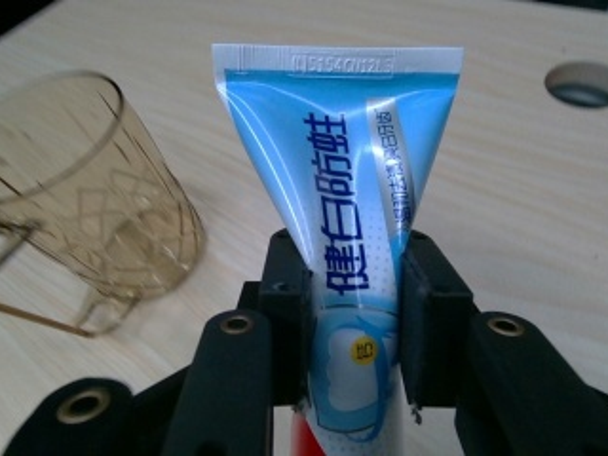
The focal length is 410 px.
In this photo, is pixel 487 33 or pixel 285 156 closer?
pixel 285 156

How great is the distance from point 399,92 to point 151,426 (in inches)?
2.99

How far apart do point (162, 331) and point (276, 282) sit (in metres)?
0.17

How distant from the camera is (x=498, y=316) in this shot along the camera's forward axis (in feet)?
0.23

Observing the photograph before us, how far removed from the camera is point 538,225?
218 mm

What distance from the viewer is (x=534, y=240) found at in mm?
214

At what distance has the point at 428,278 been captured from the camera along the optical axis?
75 mm

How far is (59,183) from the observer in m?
0.16

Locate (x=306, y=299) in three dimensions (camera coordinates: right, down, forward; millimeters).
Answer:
(1, 13, 78)

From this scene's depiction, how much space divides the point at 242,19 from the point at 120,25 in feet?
0.45

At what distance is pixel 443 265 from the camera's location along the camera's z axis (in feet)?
0.26

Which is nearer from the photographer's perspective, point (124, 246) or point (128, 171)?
point (128, 171)

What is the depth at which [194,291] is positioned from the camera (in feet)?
0.77

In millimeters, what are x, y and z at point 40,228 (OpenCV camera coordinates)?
(-108, 0, 170)

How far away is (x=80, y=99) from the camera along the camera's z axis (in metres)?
0.20

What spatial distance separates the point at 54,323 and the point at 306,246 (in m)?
0.21

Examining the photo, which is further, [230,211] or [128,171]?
[230,211]
